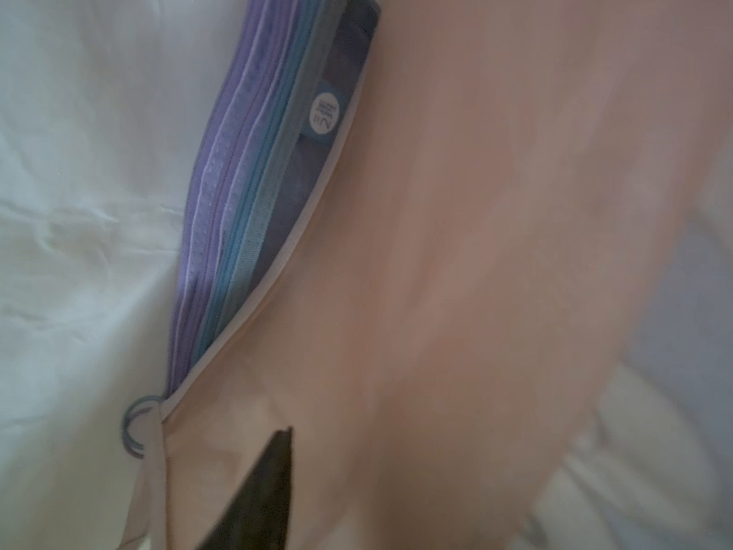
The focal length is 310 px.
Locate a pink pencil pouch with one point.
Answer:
[479,285]

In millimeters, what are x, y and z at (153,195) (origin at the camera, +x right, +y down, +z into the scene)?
(-79, -27, 108)

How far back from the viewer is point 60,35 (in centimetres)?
7.2

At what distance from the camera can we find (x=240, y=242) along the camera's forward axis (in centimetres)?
11.7

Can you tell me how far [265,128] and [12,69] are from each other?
0.064 m

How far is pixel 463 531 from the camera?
0.481 feet

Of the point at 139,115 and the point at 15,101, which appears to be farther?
the point at 139,115

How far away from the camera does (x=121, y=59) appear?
0.084 metres

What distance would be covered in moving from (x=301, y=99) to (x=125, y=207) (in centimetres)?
7.5

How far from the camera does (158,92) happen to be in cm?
9.4

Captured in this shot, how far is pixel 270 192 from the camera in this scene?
11.9cm

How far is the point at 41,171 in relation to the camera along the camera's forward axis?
8.2 centimetres

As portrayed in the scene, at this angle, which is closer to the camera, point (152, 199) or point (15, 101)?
point (15, 101)

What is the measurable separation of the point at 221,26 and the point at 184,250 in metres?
0.074

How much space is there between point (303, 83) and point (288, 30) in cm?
1.6

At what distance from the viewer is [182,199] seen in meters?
0.114

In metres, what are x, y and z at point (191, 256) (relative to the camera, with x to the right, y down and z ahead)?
(-0.068, -0.007, 0.114)
